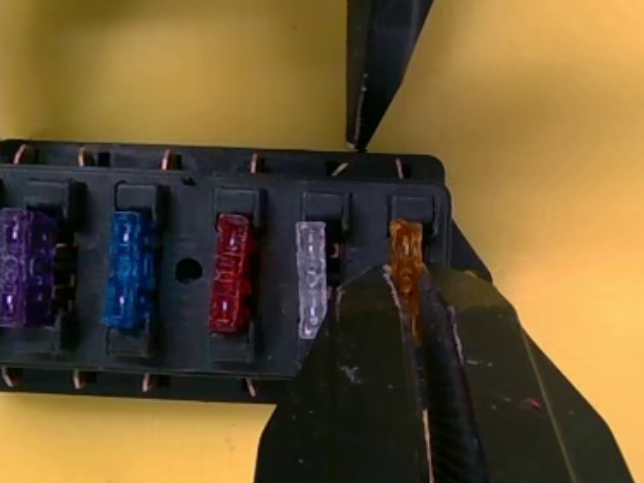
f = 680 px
### Which object has the greater depth, the surface at (550, 409) or the surface at (182, 179)? Use a full sentence.
Comparing how far the surface at (550, 409) and the surface at (182, 179) are from the camera, the farther is the surface at (182, 179).

### What distance separates the surface at (596, 330) from the surface at (141, 366)? No need to be exact. Use a full sentence.
Going straight from the surface at (596, 330) to the surface at (141, 366) covers 92 mm.

### In the actual world, the surface at (564, 95) is how far from the surface at (182, 179)? No need to be exact. Use a full sentence.
The 3D distance between the surface at (564, 95) and the surface at (182, 179) comes to 82 mm.

### How far back from the lens is the surface at (564, 95)? No need to be exact. Use a full sentence.
The distance from the camera to the surface at (564, 95) is 139 mm.

### How far is the surface at (114, 394) from where the picture was taken? No need to be exact. Use a full sentence.
The camera is separated from the surface at (114, 394) by 131 mm.

### What's the distance from my viewpoint to the surface at (476, 258)? No need to be exact. Use a full sentence.
The surface at (476, 258) appears at a camera distance of 132 mm.

### Compute the depth of the surface at (596, 330) in camera coordinates. No need to be exact. Use a full sentence.
The surface at (596, 330) sits 136 mm from the camera.

### The surface at (141, 366) — depth? No need to be exact. Use a full sentence.
The depth of the surface at (141, 366) is 124 mm.

